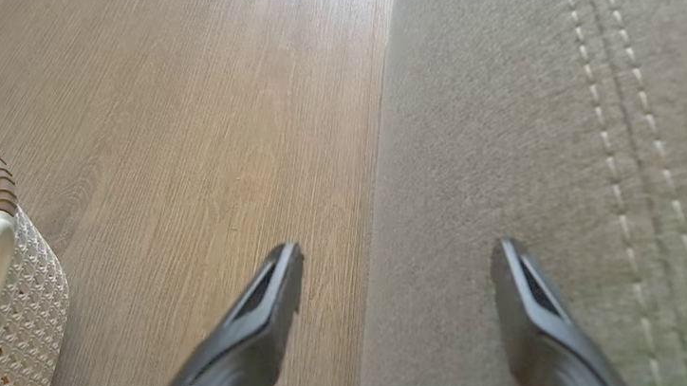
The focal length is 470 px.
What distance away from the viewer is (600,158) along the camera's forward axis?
0.10 metres

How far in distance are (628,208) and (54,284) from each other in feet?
1.20

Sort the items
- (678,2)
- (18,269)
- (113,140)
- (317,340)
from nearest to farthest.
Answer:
(678,2) → (18,269) → (317,340) → (113,140)

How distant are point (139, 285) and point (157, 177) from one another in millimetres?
107

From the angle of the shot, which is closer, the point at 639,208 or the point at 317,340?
the point at 639,208

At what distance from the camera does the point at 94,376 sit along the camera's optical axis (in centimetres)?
38.4

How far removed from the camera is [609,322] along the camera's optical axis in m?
0.09

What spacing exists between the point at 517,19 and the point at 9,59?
0.58 meters

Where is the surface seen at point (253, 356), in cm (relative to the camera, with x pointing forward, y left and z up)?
(8.3, 1.5, -2.8)

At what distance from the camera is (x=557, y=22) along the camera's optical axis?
0.13 metres

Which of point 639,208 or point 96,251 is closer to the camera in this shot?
point 639,208

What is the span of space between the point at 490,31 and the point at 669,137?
0.07 metres

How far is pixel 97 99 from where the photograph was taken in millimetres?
514

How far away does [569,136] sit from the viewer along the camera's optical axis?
0.11m

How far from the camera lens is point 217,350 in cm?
8.1

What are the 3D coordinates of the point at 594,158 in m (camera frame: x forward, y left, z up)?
(0.102, -0.057, 0.008)

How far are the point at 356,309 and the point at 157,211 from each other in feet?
0.68

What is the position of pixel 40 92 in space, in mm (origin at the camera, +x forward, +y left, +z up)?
(514, 314, 105)

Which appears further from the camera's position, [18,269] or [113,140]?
[113,140]

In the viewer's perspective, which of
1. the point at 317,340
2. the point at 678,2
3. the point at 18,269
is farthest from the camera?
the point at 317,340

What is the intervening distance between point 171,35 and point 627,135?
1.842 feet

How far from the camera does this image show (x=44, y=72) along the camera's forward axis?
1.735ft

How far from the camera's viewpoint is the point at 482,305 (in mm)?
116
